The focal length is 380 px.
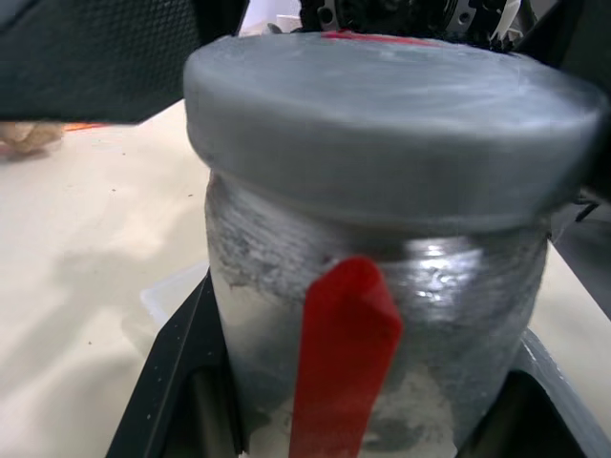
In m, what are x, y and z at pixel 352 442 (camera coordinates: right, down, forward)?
(0.008, 0.034, 0.060)

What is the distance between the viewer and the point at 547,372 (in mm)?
62

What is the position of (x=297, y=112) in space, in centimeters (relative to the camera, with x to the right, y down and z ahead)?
(-0.1, -1.6, 5.1)

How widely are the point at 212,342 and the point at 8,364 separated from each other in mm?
221

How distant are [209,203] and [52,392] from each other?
0.668ft

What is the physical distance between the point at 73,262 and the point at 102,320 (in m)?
0.070

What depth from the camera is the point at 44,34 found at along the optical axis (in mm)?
65

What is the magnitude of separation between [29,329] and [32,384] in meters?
0.043

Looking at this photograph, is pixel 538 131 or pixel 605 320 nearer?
pixel 538 131

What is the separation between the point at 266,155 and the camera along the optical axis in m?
0.054

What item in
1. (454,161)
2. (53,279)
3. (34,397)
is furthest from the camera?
(53,279)

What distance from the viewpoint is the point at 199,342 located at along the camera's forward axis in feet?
0.207

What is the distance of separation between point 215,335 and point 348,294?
0.081 feet

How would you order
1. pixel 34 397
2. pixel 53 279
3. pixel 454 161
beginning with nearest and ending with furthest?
pixel 454 161 < pixel 34 397 < pixel 53 279

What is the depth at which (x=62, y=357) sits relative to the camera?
0.217m

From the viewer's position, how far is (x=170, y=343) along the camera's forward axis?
64mm

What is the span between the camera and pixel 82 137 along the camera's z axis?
44.7cm

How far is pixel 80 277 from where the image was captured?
271 mm

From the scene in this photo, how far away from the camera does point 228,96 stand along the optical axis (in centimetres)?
5.5

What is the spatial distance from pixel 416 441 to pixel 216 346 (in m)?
0.036

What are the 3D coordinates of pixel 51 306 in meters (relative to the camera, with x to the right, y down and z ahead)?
(-0.169, 0.051, 0.248)

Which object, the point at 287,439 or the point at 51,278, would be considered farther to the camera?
the point at 51,278

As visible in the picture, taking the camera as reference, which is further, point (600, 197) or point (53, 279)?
point (53, 279)
